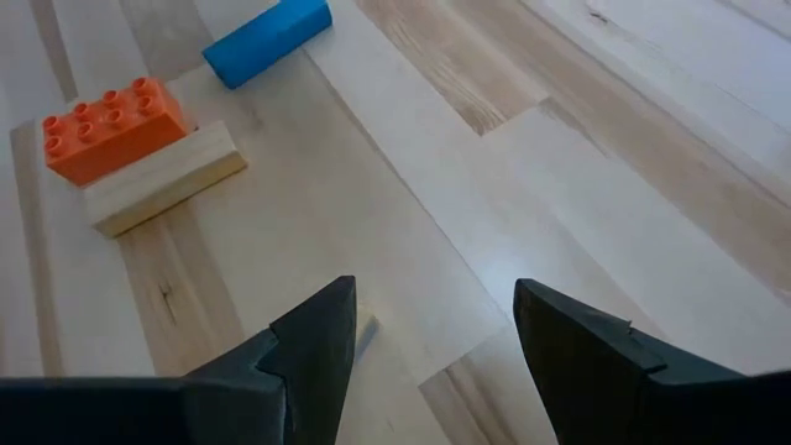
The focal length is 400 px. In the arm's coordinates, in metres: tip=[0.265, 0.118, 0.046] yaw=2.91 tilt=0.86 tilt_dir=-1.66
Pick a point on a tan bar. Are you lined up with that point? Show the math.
Tan bar: at (162, 179)
Where the gripper would land if lowered straight down: (451, 336)
Gap right in the image ≈ -0.132 m
Gap up in the image ≈ 0.073 m
Image right, in the arm's axes = (cos(yaw), sin(yaw)) = (cos(2.91), sin(2.91)) = (-0.973, 0.230)
Image up, in the arm's axes = (-sin(yaw), cos(yaw)) = (-0.230, -0.973)
Move = gap right × image right + gap up × image up = -0.132 × (-0.973, 0.230) + 0.073 × (-0.230, -0.973) = (0.112, -0.101) m
New position = tip + move = (0.265, 0.118) + (0.112, -0.101) = (0.377, 0.017) m
Length of the move = √(0.112² + (-0.101)²) = 0.151 m
Lined up (within 0.02 m)? 0.151 ≥ 0.02, so no
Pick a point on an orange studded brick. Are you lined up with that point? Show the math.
Orange studded brick: at (111, 124)
Where the gripper would land if lowered straight down: (451, 336)
Gap right in the image ≈ -0.163 m
Gap up in the image ≈ 0.102 m
Image right, in the arm's axes = (cos(yaw), sin(yaw)) = (cos(2.91), sin(2.91)) = (-0.973, 0.230)
Image up, in the arm's axes = (-sin(yaw), cos(yaw)) = (-0.230, -0.973)
Move = gap right × image right + gap up × image up = -0.163 × (-0.973, 0.230) + 0.102 × (-0.230, -0.973) = (0.135, -0.137) m
New position = tip + move = (0.265, 0.118) + (0.135, -0.137) = (0.400, -0.019) m
Length of the move = √(0.135² + (-0.137)²) = 0.192 m
Lined up (within 0.02 m)? 0.192 ≥ 0.02, so no
